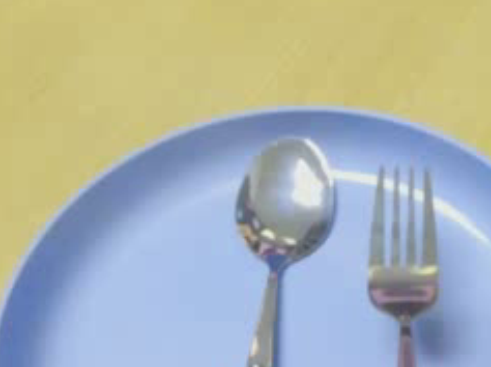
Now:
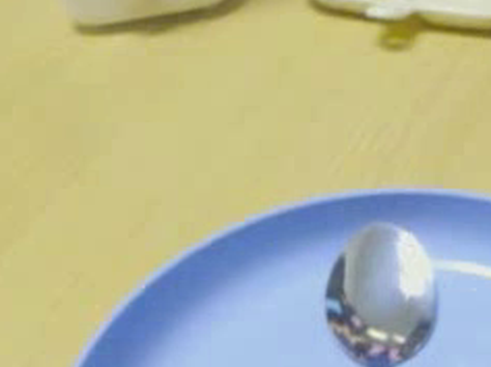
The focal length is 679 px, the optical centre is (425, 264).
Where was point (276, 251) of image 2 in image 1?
[205, 161]
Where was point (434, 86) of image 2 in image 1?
[372, 6]
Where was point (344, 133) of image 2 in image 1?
[280, 53]
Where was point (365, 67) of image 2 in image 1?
out of view
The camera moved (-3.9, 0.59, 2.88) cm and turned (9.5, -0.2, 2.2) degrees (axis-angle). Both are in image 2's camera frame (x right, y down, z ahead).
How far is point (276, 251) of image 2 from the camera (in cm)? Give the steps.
Match in image 1: (205, 161)
Lens distortion: too large to triangulate
Depth ≈ 23.3 cm
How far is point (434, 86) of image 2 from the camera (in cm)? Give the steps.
Match in image 1: (372, 6)
Lens distortion: too large to triangulate
Depth ≈ 34.8 cm
